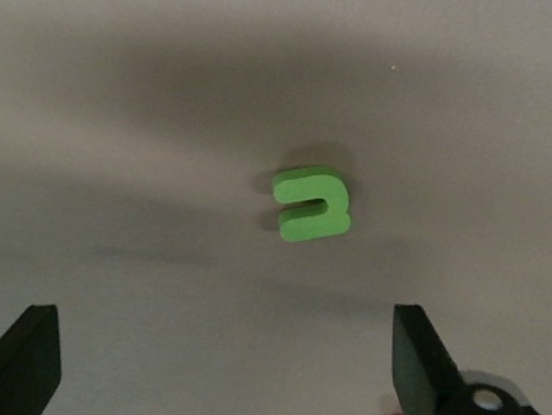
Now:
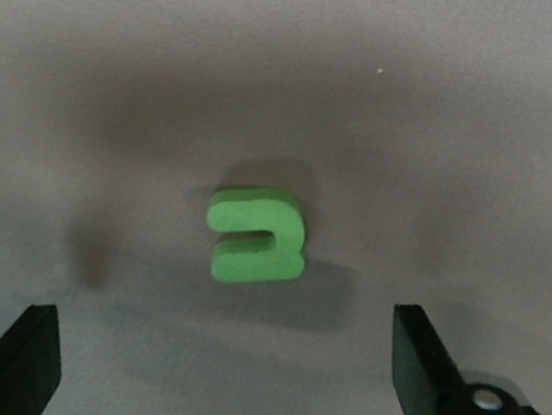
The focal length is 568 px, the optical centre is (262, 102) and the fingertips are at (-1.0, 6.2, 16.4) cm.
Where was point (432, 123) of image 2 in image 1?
[438, 102]
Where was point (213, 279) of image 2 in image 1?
[282, 240]
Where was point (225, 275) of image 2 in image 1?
[291, 236]
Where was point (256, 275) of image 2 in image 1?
[315, 233]
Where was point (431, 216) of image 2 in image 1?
[447, 180]
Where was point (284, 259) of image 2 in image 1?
[335, 219]
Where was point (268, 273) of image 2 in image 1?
[324, 231]
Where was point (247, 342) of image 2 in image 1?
[311, 287]
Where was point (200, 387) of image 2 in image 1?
[277, 327]
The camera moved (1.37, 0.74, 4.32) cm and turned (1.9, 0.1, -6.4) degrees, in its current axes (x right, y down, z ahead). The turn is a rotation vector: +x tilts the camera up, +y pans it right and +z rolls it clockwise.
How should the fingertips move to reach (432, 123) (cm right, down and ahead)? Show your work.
Match in image 1: (438, 102)
Lens distortion: small
With the camera's turn undone = (438, 102) rotated by (-1.9, -0.1, 6.4) degrees = (435, 140)
Parallax in y = 140 − 123 = 17 px
Pixels from centre = 140 − 102 = 38 px
Depth = (focal length × move down − pixels from centre × move ahead) / parallax = (568 × 0.74 − 38 × 4.32) / 17 = (420.32 − 164.16) / 17 = 256.16 / 17 = 15.1 cm
Right of the camera = (x − centre x) × depth / focal length = (432 − 262) × 15.1 / 568 = 4.5 cm
Down from the camera = (y − centre y) × depth / focal length = (123 − 102) × 15.1 / 568 = 0.6 cm
From the fingertips = (right, down, depth) − fingertips = (4.5, 0.6, 15.1) − (-1.0, 6.2, 16.4) = (5.5, -5.6, -1.3) cm
Between the fingers? no
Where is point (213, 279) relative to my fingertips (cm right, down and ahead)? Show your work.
Match in image 1: (282, 240)
Lens distortion: small
With the camera's turn undone = (282, 240) rotated by (-1.9, -0.1, 6.4) degrees = (264, 261)
Parallax in x = 264 − 213 = 51 px
Pixels from centre = 264 − 262 = 2 px
Depth = (focal length × move right − pixels from centre × move ahead) / parallax = (568 × 1.37 − 2 × 4.32) / 51 = (778.16 − 8.64) / 51 = 769.52 / 51 = 15.1 cm
Right of the camera = (x − centre x) × depth / focal length = (213 − 262) × 15.1 / 568 = -1.3 cm
Down from the camera = (y − centre y) × depth / focal length = (279 − 102) × 15.1 / 568 = 4.7 cm
From the fingertips = (right, down, depth) − fingertips = (-1.3, 4.7, 15.1) − (-1.0, 6.2, 16.4) = (-0.3, -1.5, -1.3) cm
Between the fingers? maybe
